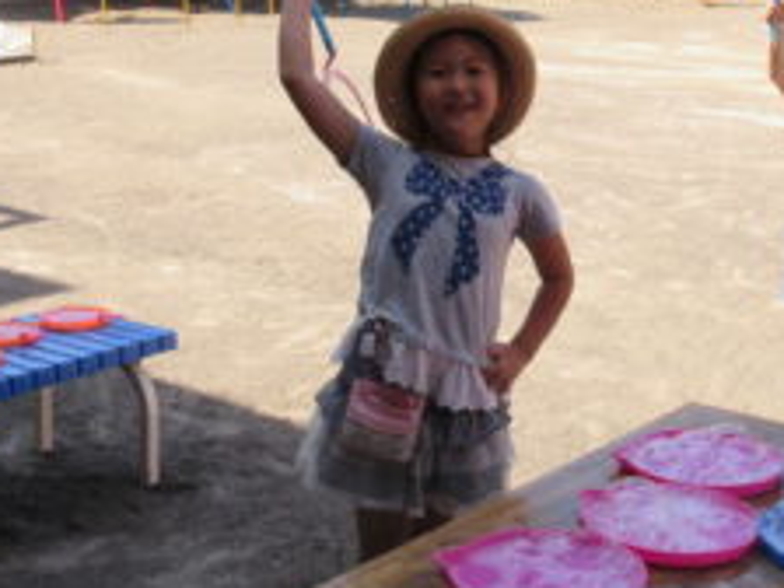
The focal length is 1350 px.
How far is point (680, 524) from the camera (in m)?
2.332
